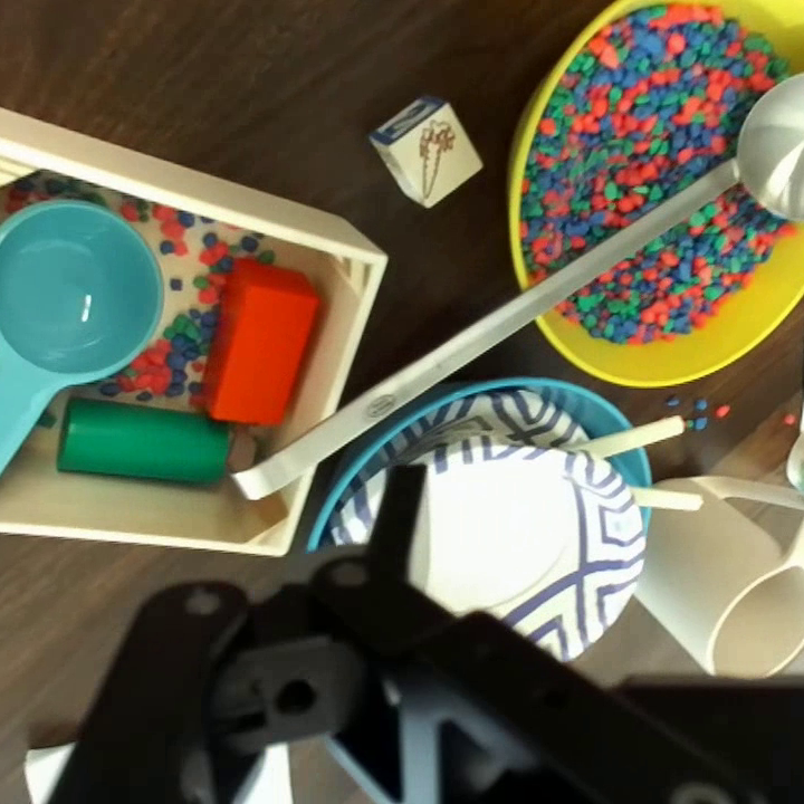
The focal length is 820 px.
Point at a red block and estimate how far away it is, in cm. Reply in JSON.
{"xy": [261, 342], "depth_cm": 32.2}
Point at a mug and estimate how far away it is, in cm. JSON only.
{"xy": [721, 558], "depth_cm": 43.9}
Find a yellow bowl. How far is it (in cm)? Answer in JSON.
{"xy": [721, 355], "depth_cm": 39.2}
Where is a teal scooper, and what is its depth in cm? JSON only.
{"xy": [67, 295], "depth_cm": 29.8}
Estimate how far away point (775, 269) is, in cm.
40.0
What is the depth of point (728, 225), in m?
0.39
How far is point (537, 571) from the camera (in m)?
0.42
